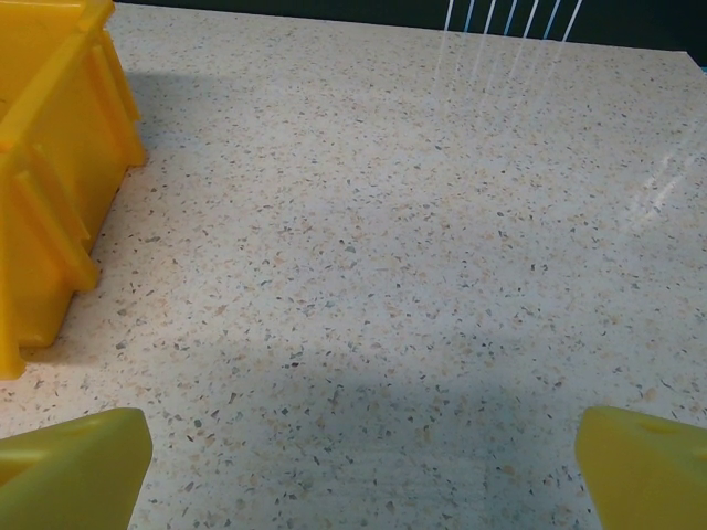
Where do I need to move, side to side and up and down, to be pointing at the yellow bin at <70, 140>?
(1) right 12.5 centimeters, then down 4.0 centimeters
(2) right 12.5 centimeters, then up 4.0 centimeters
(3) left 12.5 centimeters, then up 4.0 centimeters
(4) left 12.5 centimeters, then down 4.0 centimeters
(3)
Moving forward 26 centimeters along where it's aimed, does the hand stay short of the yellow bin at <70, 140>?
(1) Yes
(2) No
(2)
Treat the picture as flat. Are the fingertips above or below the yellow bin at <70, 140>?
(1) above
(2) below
(2)
